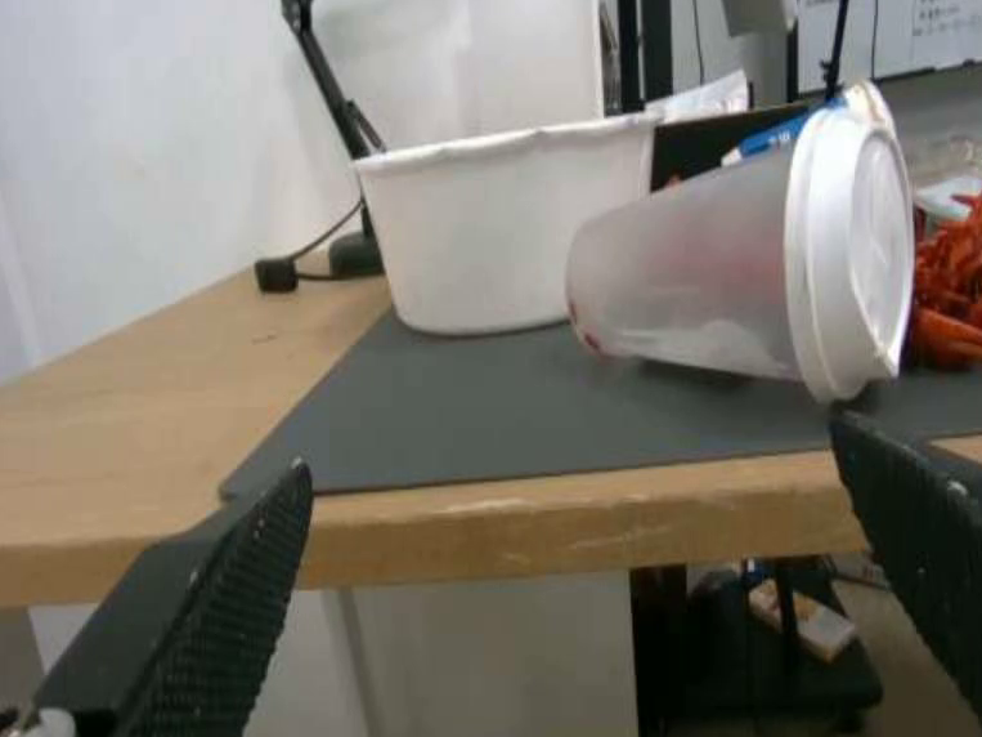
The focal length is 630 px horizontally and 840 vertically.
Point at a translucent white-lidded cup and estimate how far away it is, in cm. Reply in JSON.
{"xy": [766, 266], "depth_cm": 23.8}
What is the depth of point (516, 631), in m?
1.043
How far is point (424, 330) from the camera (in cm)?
43.6
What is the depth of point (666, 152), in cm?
68.8
